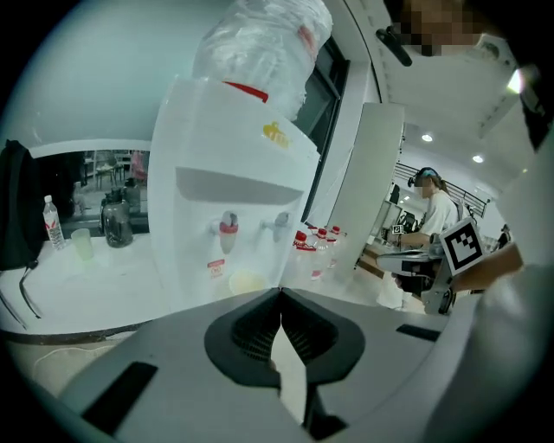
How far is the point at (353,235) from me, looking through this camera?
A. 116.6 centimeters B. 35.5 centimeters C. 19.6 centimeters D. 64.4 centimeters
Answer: A
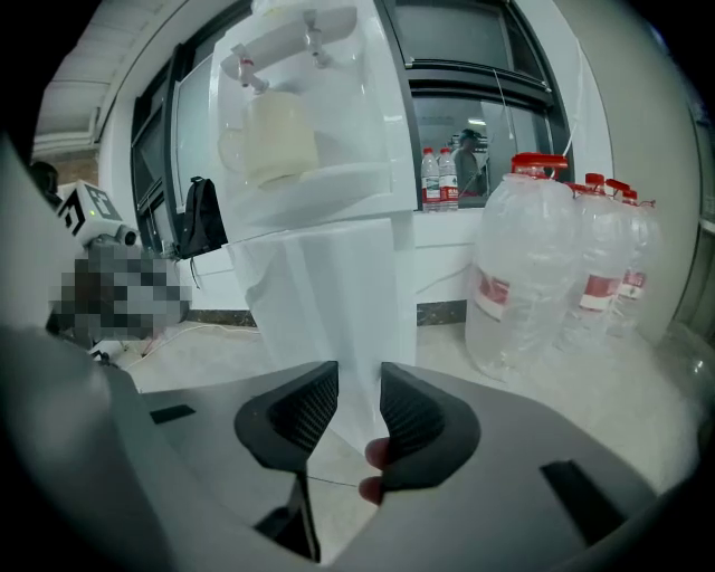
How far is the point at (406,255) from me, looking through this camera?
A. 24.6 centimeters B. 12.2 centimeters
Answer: A
